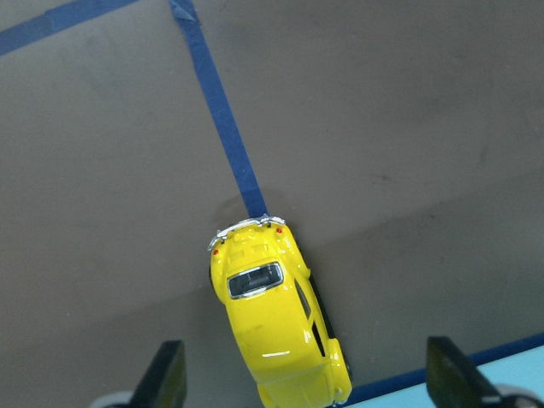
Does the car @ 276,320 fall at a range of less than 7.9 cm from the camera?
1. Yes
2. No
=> 2
